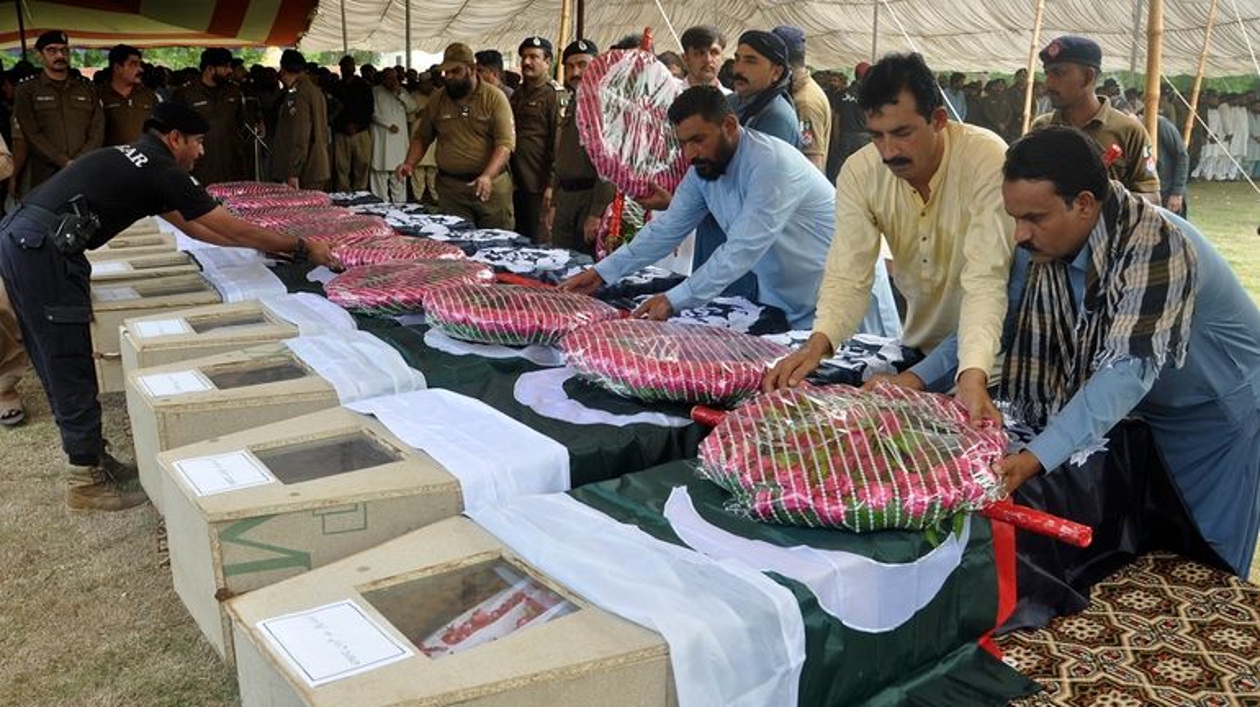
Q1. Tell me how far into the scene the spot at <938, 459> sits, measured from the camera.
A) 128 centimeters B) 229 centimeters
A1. B)

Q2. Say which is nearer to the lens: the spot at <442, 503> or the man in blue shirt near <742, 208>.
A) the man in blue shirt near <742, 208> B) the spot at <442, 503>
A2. B)

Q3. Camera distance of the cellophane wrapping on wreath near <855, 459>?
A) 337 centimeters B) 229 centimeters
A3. B)

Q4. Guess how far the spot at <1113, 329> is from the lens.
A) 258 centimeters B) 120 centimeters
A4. A)

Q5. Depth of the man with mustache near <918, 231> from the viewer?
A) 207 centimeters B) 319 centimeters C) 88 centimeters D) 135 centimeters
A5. B)

